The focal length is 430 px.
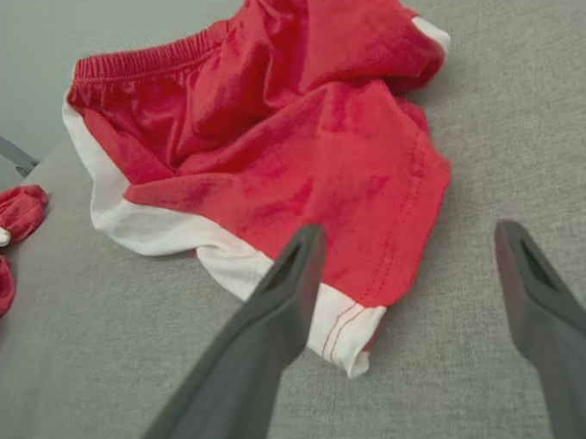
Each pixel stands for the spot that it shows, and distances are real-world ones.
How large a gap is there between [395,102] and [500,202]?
0.070 meters

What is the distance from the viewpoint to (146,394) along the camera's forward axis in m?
0.222

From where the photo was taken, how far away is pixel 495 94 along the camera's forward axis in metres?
0.183

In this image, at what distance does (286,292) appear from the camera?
9.1cm

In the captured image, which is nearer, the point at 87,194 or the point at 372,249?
the point at 372,249

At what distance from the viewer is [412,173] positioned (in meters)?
0.160

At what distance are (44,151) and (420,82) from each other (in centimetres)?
125.0

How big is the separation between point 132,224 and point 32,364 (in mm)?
117

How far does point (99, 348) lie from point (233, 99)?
156mm

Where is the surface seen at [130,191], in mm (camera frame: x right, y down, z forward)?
(-86, -16, 256)

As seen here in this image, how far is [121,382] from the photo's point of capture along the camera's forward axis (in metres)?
0.238

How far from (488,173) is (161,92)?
213mm

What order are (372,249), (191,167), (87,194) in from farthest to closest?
(87,194)
(191,167)
(372,249)

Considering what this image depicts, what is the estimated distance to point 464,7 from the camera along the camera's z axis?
0.244 m

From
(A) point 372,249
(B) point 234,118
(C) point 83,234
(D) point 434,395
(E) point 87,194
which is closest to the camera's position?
(D) point 434,395

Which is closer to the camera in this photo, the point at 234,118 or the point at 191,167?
the point at 234,118

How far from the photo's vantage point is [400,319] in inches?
6.12

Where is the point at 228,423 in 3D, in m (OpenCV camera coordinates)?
(-0.009, 0.031, 0.068)

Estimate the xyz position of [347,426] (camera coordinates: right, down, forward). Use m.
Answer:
(0.019, 0.072, 0.150)

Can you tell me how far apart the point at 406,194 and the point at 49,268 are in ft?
0.990

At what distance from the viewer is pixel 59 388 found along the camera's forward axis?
27.2 centimetres

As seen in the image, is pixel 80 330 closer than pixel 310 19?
No

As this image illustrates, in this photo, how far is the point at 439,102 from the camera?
204 mm
